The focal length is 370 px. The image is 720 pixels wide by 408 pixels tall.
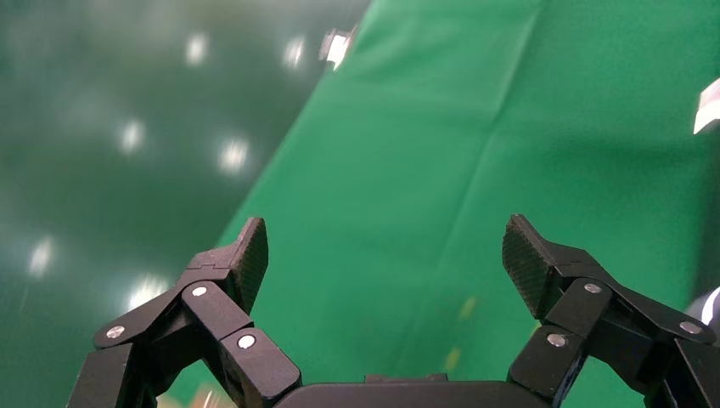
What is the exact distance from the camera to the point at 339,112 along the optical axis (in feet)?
1.632

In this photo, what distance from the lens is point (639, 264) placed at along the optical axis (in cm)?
35.1

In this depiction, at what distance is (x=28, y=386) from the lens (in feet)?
1.396

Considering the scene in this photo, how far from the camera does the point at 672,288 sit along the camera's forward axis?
33.7 centimetres

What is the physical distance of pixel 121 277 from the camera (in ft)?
1.509

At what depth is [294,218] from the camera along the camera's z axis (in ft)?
1.471

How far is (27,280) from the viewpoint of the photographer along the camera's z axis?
1.577 feet

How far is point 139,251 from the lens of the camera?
47.0cm

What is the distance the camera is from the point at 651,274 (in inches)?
13.61
